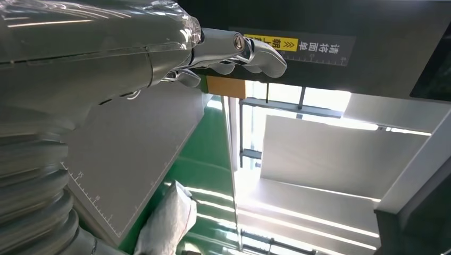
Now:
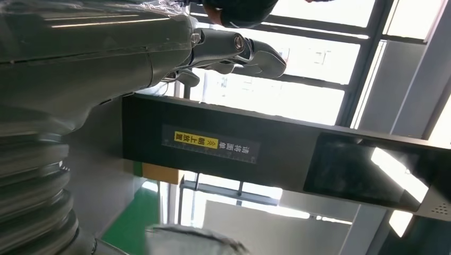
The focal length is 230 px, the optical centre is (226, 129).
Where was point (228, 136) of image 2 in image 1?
[310, 33]
